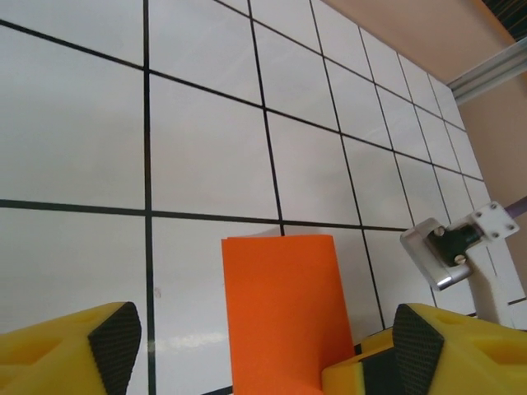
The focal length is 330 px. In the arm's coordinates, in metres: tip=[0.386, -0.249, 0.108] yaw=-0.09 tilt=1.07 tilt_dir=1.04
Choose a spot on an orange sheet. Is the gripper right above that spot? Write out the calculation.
Orange sheet: at (290, 332)
Spot straight below the gripper: (146, 334)
Error right in the picture ≈ 0.095 m
Error up in the picture ≈ 0.006 m
Picture right, in the arm's axes = (cos(yaw), sin(yaw)) = (cos(-0.09), sin(-0.09)) = (0.996, -0.090)
Picture up, in the arm's axes = (-sin(yaw), cos(yaw)) = (0.090, 0.996)
Move = error right × picture right + error up × picture up = 0.095 × (0.996, -0.090) + 0.006 × (0.090, 0.996) = (0.095, -0.003) m
New position = tip + move = (0.386, -0.249) + (0.095, -0.003) = (0.481, -0.252) m
Length of the move = √(0.095² + (-0.003)²) = 0.095 m
Lined up (within 0.02 m)? 0.095 ≥ 0.02, so no
